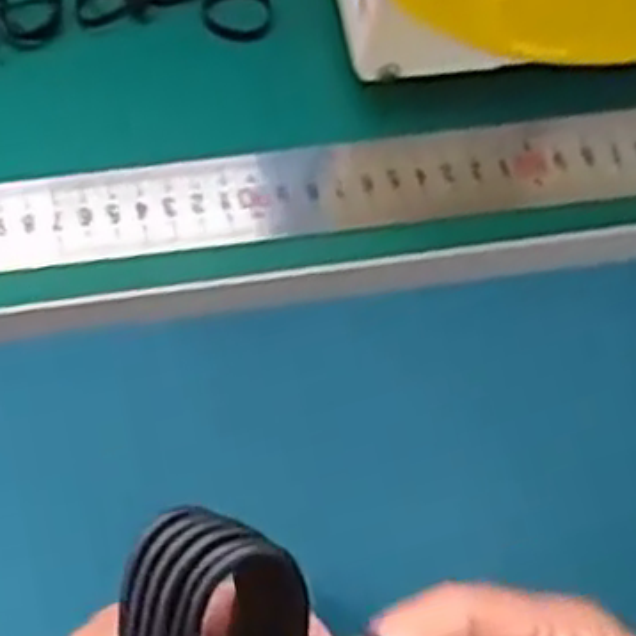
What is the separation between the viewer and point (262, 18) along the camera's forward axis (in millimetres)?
464

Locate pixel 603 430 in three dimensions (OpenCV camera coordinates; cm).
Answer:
(36.2, 14.8, 155.5)

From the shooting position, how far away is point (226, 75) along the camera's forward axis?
46.0cm

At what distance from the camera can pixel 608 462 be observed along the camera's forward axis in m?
1.553

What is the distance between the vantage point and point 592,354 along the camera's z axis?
1546 millimetres

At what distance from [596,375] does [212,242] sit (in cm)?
120.3

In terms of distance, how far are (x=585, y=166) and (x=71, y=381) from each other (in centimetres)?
150.6

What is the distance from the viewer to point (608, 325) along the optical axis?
1526mm

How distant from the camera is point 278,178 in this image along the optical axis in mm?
427

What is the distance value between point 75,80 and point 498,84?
0.517ft

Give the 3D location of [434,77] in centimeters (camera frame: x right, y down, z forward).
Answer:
(4.0, -8.5, 43.7)

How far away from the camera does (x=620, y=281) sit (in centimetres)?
150.6

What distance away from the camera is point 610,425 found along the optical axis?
1.548 metres

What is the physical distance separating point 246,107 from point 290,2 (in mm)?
49

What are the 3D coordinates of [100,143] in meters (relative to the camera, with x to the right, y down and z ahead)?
(-0.083, -0.066, 0.447)

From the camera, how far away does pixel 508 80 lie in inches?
17.02
